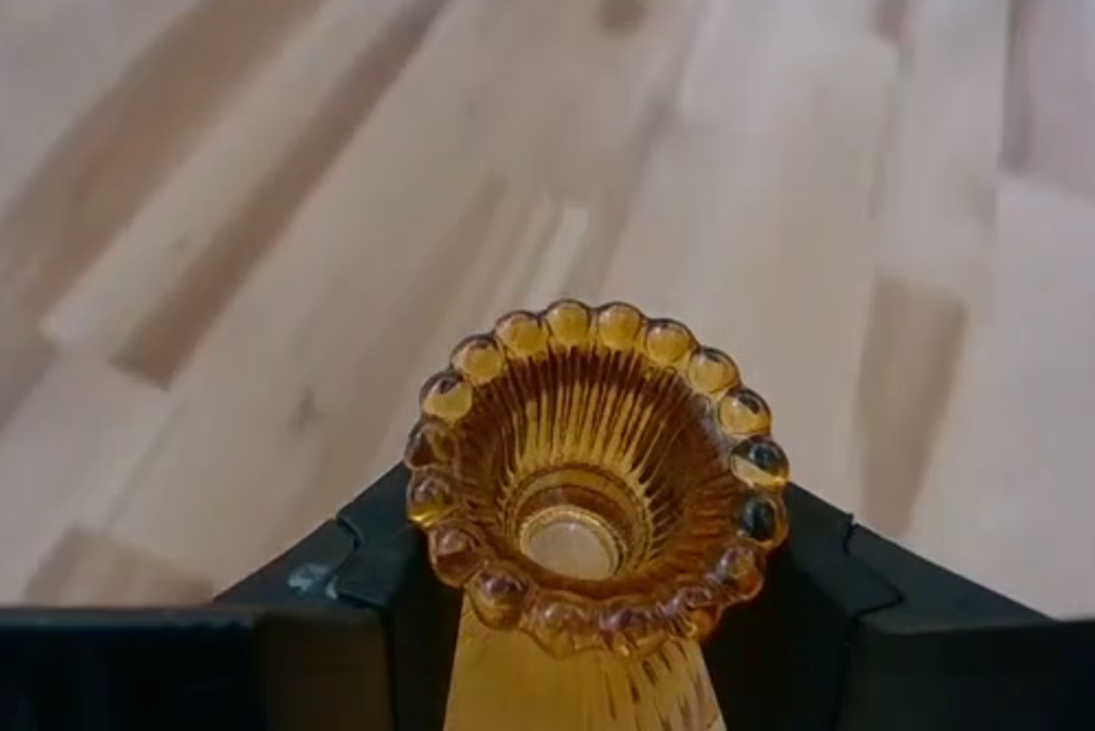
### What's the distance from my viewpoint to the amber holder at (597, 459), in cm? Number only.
9.1

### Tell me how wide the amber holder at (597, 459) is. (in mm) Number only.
40

